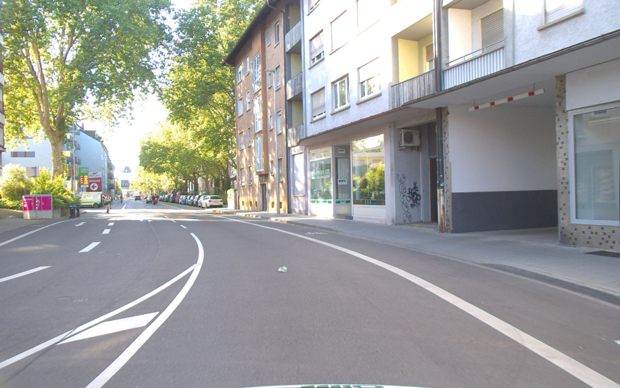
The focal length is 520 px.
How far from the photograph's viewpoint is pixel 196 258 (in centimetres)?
1155

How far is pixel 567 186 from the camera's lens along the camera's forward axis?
39.0 ft

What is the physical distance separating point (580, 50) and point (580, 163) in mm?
2650

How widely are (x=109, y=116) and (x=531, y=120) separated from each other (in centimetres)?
5498

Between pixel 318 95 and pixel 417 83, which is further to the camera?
pixel 318 95

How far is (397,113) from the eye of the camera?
18.4m

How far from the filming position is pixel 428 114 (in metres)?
17.4

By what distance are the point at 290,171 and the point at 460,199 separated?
17.1m

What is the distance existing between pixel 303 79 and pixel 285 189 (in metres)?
7.14

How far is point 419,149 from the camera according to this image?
19.8 m

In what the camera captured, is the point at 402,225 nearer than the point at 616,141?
No

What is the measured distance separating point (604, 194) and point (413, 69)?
9.44 m

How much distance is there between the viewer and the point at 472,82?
43.5 feet

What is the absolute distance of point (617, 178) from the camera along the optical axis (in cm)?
1216

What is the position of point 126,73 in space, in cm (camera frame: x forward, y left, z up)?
(5537, 2002, 1183)

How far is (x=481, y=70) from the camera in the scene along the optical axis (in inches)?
579

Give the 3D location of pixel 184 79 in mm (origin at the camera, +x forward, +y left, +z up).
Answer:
(53639, 13431, 10921)

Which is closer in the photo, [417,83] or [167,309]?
[167,309]

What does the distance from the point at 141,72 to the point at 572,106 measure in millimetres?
43115

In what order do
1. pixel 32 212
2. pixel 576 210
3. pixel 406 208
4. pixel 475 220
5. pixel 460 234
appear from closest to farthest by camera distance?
pixel 576 210 < pixel 460 234 < pixel 475 220 < pixel 406 208 < pixel 32 212

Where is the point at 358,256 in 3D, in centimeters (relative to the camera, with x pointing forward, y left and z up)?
(1151, -97, -137)

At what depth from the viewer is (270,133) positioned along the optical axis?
35999 millimetres

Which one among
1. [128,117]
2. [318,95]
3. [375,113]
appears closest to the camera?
[375,113]
